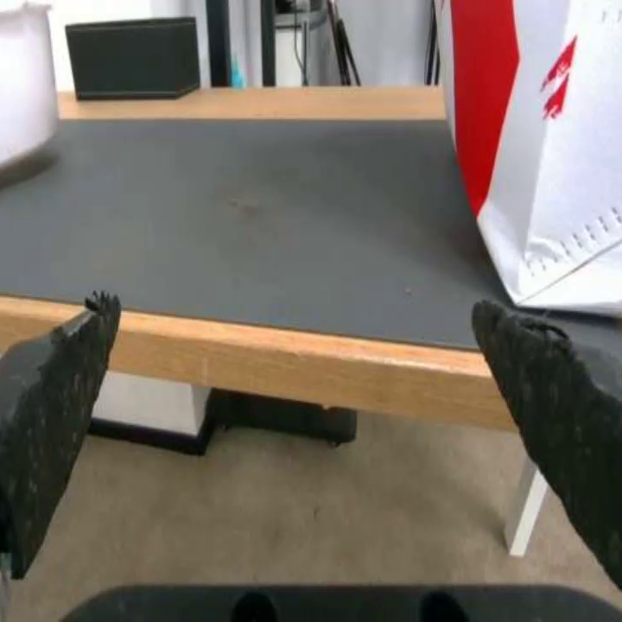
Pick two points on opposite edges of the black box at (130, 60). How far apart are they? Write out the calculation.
Physical size ≈ 22.2 cm
Edges: (71, 64), (197, 56)
Size in the image = √((197 − 71)² + (64 − 56)²) = 126 px
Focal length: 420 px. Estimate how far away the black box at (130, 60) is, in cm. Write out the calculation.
Depth = focal length × physical size ÷ size in the image = 420 × 22.2 ÷ 126 = 74.0 cm
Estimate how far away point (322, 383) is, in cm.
20.7
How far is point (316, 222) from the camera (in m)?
0.31
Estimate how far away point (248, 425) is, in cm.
128.1
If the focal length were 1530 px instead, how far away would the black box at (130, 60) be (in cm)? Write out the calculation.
Depth = focal length × physical size ÷ size in the image = 1530 × 22.2 ÷ 126 = 269.6 cm
